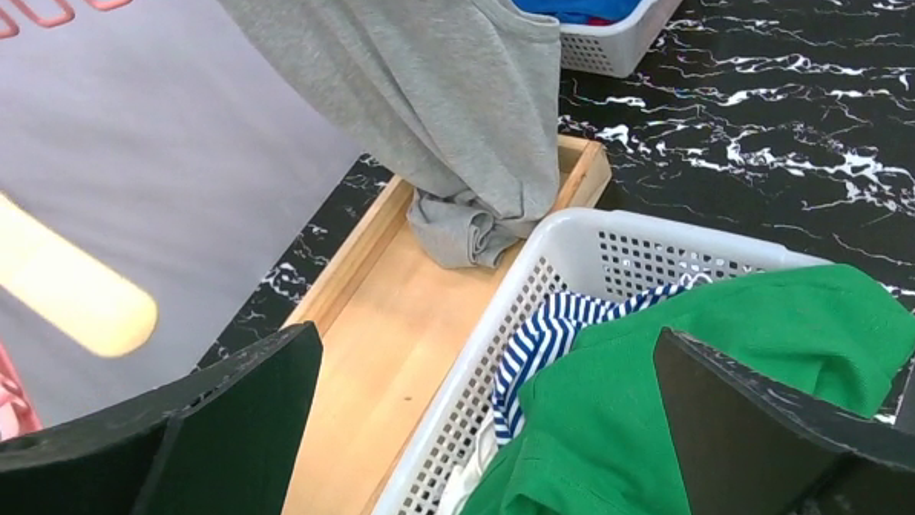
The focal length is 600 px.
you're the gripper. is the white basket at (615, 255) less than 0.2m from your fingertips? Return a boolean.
false
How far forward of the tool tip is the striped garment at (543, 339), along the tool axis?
about 0.171m
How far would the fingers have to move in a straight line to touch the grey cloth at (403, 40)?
about 0.410m
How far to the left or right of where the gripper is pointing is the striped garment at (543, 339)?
right: 0.039m
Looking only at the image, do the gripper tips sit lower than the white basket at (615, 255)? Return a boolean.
true
